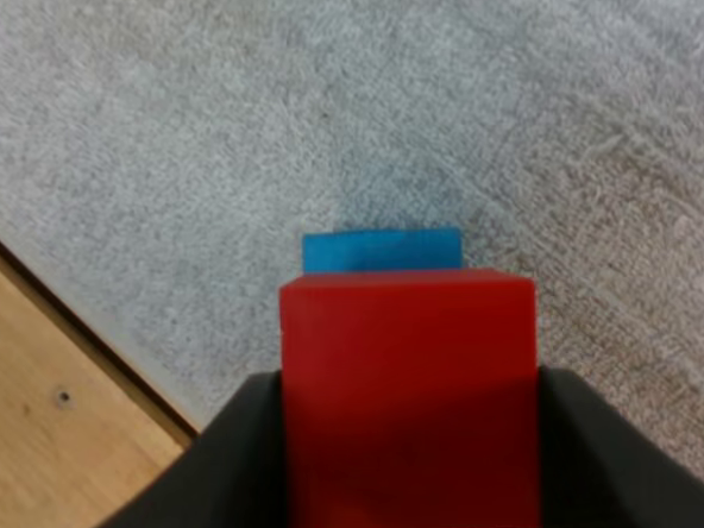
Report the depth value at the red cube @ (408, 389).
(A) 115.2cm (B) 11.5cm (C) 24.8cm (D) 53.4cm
(B) 11.5cm
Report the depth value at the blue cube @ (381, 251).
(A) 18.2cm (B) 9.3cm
(A) 18.2cm
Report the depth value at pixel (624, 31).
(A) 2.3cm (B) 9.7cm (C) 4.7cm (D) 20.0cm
(D) 20.0cm
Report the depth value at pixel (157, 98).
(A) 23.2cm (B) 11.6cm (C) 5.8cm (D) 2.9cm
(A) 23.2cm
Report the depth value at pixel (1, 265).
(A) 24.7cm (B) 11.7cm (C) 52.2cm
(A) 24.7cm
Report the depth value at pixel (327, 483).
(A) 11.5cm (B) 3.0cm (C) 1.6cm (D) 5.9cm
(A) 11.5cm
